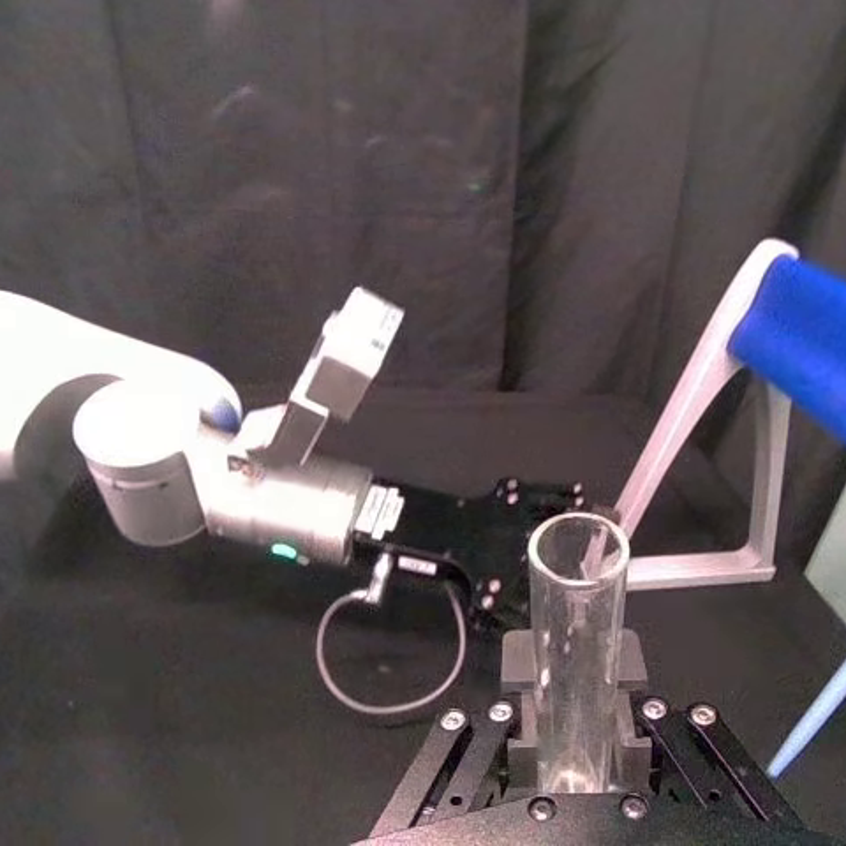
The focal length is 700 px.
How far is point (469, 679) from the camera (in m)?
0.448
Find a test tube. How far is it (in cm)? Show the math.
Position in the image: (580, 550)
Edges: (534, 653), (619, 653)
Apparent size = 619 − 534 = 85 px
Real size ≈ 1.6 cm
Distance from the camera = focal length × real size ÷ apparent size = 700 × 1.6 ÷ 85 = 13.2 cm
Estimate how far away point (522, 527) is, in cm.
40.0
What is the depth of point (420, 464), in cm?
69.2
